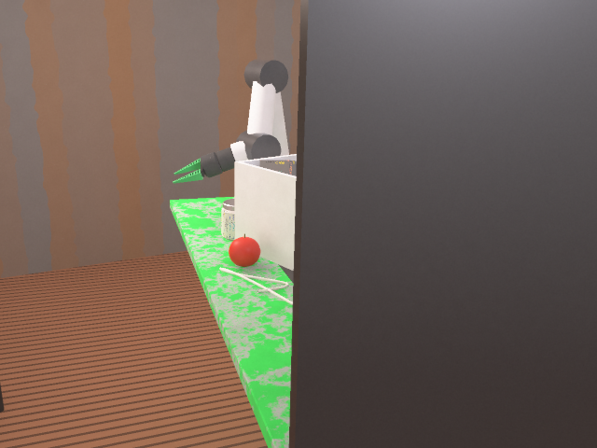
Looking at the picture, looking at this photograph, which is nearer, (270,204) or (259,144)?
(270,204)

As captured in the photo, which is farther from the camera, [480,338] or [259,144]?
[259,144]

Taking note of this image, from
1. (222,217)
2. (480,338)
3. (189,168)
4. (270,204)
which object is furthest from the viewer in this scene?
(189,168)

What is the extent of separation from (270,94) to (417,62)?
115.3cm

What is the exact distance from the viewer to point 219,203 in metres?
1.815

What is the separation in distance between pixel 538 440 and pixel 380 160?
0.467 meters

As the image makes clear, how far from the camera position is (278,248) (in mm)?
1293

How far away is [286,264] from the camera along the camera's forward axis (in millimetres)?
1280

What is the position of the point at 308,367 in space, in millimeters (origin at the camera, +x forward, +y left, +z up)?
(553, -10, -145)

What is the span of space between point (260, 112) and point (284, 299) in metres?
0.671

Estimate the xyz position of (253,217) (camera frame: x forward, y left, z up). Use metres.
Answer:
(1.343, 0.111, 0.015)

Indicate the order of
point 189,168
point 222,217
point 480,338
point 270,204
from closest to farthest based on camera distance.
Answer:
1. point 480,338
2. point 270,204
3. point 222,217
4. point 189,168

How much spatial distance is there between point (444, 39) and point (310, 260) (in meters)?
0.240

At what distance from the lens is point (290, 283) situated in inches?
47.38

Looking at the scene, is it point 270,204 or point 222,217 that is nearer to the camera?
point 270,204

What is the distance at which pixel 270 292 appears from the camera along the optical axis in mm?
1147

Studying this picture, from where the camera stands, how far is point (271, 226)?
1.295 meters

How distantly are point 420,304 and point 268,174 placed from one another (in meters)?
0.750

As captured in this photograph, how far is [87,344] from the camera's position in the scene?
8.252 feet

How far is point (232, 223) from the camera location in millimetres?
1443

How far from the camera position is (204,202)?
1.832 metres

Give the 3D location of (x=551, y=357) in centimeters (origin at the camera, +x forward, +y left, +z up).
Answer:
(66.8, -31.9, -16.9)

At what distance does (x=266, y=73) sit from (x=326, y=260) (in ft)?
3.873
